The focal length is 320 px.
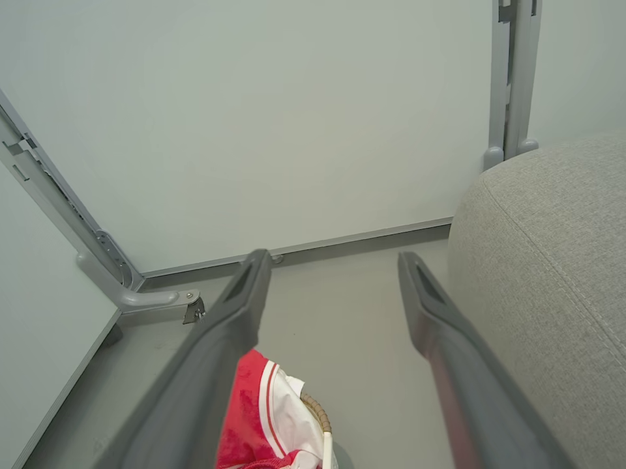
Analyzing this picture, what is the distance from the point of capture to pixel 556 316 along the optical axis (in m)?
0.25

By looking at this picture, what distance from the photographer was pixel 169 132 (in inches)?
26.85

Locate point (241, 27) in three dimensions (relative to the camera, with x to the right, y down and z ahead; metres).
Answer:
(-0.126, -0.369, 0.563)

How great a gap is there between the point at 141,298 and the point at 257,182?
1.348ft

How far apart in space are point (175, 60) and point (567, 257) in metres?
0.68

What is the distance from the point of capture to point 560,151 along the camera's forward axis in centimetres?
36.9

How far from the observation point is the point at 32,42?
0.58 meters

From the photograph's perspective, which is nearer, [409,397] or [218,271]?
[409,397]

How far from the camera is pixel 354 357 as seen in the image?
61.6cm

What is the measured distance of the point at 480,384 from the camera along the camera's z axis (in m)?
0.06

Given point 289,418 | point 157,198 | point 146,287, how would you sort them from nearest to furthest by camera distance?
1. point 289,418
2. point 157,198
3. point 146,287

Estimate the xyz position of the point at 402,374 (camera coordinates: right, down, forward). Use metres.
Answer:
(0.159, 0.250, 0.562)

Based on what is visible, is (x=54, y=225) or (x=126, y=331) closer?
(x=54, y=225)

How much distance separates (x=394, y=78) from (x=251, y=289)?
0.62 m

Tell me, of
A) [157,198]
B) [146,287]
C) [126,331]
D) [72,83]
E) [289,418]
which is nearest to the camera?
[289,418]

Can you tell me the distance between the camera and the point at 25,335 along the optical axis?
586mm

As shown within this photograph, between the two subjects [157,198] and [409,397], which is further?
[157,198]

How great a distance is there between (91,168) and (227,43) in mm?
434

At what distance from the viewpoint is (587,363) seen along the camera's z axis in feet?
0.70

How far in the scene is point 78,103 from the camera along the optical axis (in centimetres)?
65.2

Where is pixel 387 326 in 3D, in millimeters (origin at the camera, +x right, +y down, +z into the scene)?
(153, 189, 652)

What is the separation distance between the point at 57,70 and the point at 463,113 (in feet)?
2.63

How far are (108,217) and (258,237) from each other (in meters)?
0.38
